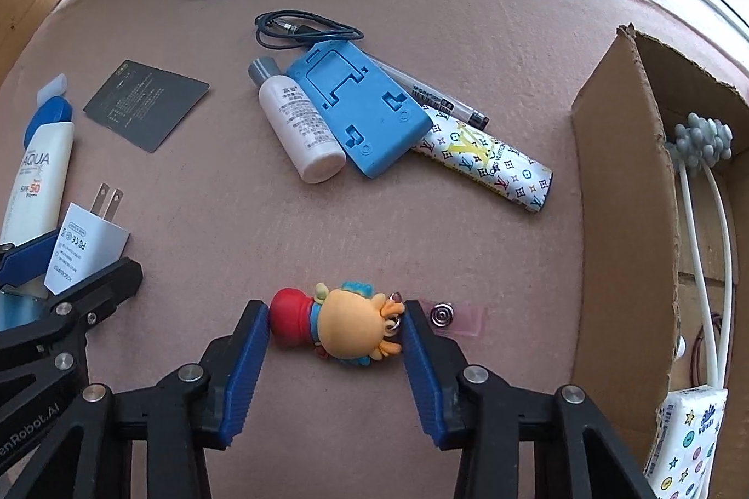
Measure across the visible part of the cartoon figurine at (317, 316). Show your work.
Physical size ~ 4.6 cm
Endpoints: (269, 308), (395, 330)
Apparent size = sqrt((395 - 269)**2 + (330 - 308)**2) = 128 px
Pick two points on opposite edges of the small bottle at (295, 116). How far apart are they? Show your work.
Physical size ~ 2.0 cm
Endpoints: (274, 129), (313, 106)
Apparent size = sqrt((313 - 274)**2 + (129 - 106)**2) = 45 px
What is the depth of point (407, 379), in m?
0.118
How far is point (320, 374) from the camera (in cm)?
12.2
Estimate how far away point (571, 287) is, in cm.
11.9
